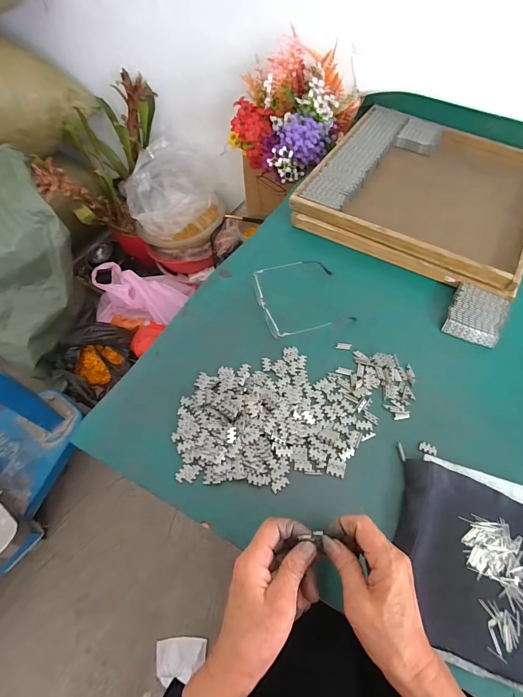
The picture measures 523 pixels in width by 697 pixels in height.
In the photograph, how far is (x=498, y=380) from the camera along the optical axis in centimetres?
48.8

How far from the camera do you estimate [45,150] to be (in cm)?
119.9

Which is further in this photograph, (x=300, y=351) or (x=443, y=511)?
(x=300, y=351)

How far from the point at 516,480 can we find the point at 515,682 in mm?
202

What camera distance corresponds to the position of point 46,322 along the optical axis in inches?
42.82

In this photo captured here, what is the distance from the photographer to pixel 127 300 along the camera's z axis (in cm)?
117.6

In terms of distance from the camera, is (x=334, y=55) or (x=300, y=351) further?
(x=334, y=55)

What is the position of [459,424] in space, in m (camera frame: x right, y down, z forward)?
(0.269, 0.104, 0.453)

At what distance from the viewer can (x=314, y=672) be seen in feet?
1.38

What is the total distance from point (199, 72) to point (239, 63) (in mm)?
113

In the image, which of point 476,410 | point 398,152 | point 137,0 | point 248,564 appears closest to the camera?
point 248,564

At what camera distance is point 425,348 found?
20.10 inches

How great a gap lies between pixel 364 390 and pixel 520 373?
242 mm

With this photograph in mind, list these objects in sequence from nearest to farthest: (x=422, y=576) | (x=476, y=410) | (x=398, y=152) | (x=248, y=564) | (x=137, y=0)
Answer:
(x=248, y=564)
(x=422, y=576)
(x=476, y=410)
(x=398, y=152)
(x=137, y=0)

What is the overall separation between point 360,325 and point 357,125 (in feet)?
1.60

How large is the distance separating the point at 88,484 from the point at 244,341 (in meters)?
0.79

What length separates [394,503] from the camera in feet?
1.33

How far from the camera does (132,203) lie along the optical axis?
109.4 centimetres

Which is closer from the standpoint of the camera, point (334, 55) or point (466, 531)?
point (466, 531)

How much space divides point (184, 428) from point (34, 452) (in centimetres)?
72.8

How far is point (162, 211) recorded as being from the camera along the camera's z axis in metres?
1.07

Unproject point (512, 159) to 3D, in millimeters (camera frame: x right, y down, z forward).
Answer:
(521, -392, 700)

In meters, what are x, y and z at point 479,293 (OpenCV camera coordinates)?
(0.352, -0.087, 0.540)
